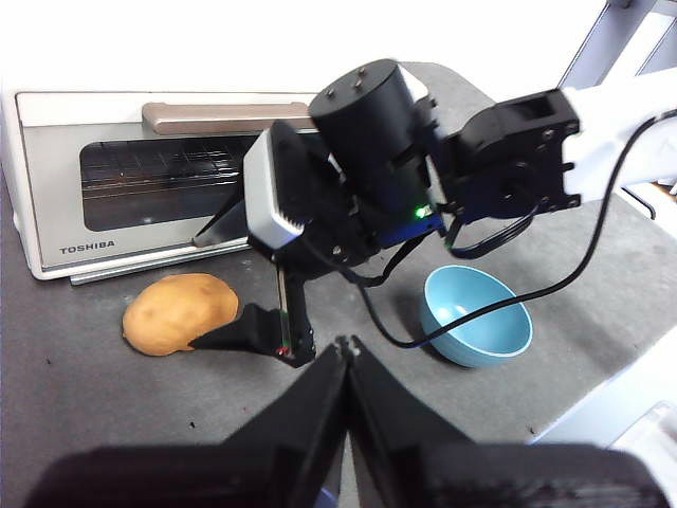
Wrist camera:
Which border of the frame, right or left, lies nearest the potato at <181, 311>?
Left
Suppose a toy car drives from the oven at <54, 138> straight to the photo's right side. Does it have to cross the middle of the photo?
Yes
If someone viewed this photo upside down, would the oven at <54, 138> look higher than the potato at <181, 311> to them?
No
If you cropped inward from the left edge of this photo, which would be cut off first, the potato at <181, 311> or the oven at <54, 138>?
The oven
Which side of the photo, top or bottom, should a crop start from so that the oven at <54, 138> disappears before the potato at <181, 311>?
Top
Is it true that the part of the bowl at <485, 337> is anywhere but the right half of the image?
No
